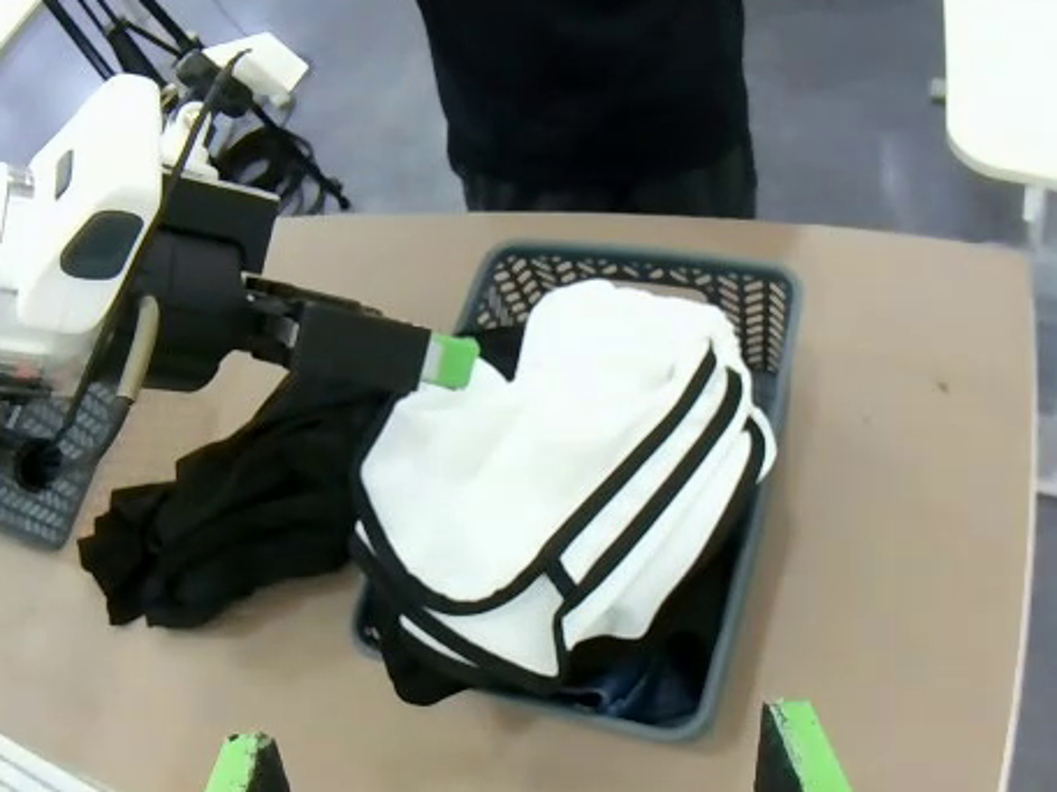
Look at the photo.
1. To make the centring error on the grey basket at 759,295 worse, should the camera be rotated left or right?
Left.
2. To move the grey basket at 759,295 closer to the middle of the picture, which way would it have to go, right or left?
Left.
